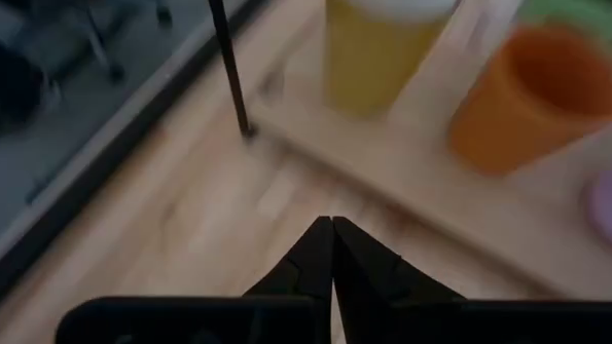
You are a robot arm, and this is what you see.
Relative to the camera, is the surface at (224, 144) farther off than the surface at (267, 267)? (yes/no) yes
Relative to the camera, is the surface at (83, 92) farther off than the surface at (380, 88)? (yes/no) yes
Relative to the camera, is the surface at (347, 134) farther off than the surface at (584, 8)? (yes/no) no
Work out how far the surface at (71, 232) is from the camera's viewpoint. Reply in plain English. I'd say 285 mm.
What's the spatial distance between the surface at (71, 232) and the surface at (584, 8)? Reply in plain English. Roughly 630 mm in a straight line.
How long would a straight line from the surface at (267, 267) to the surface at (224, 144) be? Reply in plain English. I'd say 126 mm.
